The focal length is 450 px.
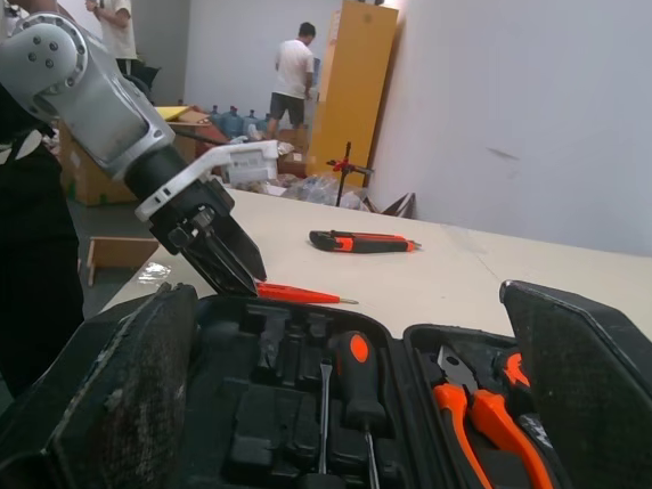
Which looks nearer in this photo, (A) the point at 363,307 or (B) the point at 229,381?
(B) the point at 229,381

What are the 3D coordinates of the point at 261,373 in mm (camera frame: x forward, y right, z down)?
(267, -39, 77)

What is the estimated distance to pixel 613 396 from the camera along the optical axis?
0.209ft

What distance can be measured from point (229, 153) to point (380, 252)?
0.28 metres

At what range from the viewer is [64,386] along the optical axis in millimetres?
57

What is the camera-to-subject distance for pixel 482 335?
1.094 ft

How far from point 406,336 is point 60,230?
63.1cm

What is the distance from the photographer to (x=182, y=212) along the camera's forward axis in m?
0.31

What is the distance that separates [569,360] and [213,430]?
18.9cm

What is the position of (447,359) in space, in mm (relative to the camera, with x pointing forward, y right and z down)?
(310, 84, 80)

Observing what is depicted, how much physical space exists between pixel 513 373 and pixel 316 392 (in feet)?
0.43

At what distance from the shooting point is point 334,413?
23.7 centimetres

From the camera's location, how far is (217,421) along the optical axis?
0.740 feet

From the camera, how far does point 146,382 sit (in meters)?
0.07

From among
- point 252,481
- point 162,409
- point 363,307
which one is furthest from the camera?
point 363,307

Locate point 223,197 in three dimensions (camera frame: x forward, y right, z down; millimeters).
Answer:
(332, -76, -35)

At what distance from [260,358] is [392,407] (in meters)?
0.08

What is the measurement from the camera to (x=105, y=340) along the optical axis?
0.216 feet

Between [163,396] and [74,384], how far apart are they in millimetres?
19

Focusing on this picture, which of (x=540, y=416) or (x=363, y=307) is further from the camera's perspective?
(x=363, y=307)

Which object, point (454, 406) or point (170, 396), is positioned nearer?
point (170, 396)

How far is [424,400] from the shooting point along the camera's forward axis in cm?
25.0

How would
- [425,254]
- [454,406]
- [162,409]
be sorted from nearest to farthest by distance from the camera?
[162,409] < [454,406] < [425,254]
